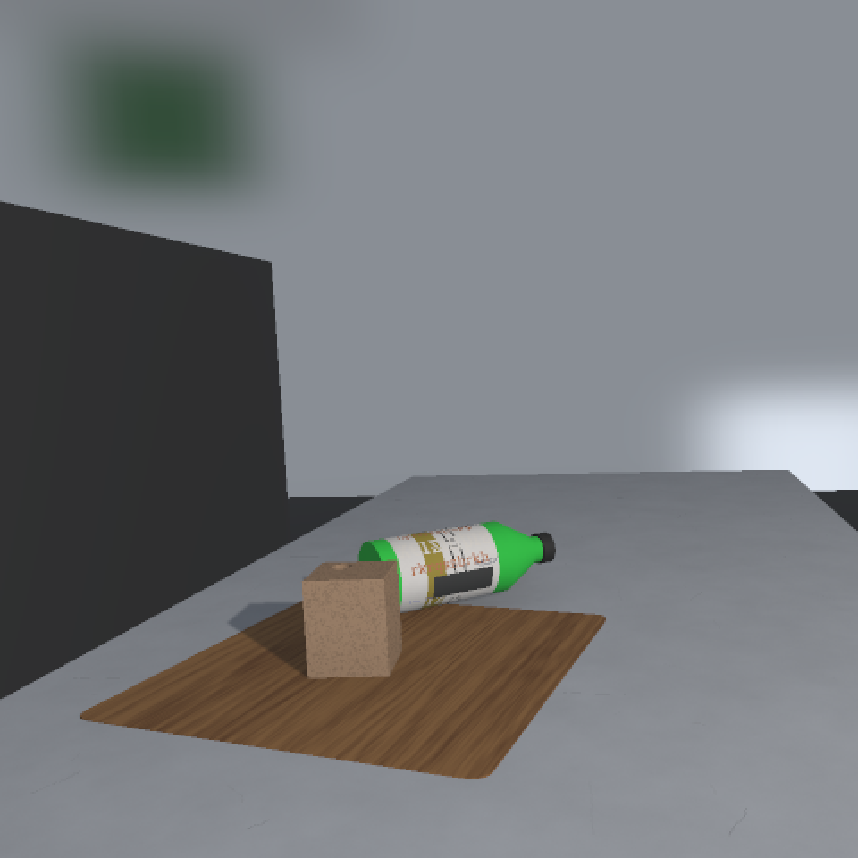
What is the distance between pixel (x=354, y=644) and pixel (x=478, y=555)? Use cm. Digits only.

18.4

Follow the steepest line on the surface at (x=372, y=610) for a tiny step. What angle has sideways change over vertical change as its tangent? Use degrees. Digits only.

0

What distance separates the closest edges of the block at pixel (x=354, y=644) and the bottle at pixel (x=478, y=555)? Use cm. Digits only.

5.8

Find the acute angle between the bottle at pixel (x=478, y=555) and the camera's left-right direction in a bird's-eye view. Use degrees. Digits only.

25

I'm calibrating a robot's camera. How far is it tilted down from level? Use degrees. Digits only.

5

